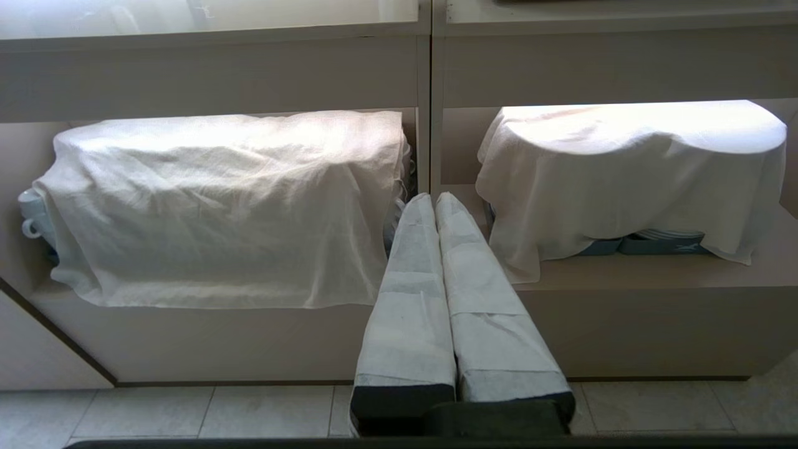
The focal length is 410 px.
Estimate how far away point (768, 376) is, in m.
1.100
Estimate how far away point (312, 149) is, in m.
0.809
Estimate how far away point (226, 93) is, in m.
0.527
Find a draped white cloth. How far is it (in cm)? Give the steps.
Position in the image: (218, 206)
Opposite edges: (25, 221), (392, 207)
Size in pixels = sqrt((392 - 25)**2 + (221 - 207)**2) = 367 px
Real size ~ 74.1 cm
Depth = focal length * real size / size in pixels = 410 * 74.1 / 367 = 82.8 cm
